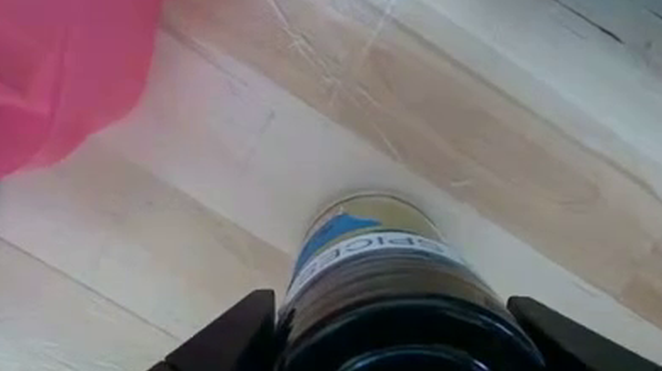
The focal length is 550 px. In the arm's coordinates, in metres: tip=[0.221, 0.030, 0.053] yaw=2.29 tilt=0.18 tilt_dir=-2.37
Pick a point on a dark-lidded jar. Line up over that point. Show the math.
Dark-lidded jar: at (383, 315)
Going straight down, the gripper lands at: (396, 319)
Error right in the image ≈ -0.005 m
Error up in the image ≈ 0.012 m
Image right, in the arm's axes = (cos(yaw), sin(yaw)) = (cos(2.29), sin(2.29)) = (-0.659, 0.752)
Image up, in the arm's axes = (-sin(yaw), cos(yaw)) = (-0.752, -0.659)
Move = error right * image right + error up * image up = -0.005 * (-0.659, 0.752) + 0.012 * (-0.752, -0.659) = (-0.006, -0.012) m
New position = tip + move = (0.221, 0.030) + (-0.006, -0.012) = (0.215, 0.018) m
Length of the move = sqrt((-0.006)^2 + (-0.012)^2) = 0.013 m
Already lined up (within 0.02 m)? 0.013 < 0.02, so yes
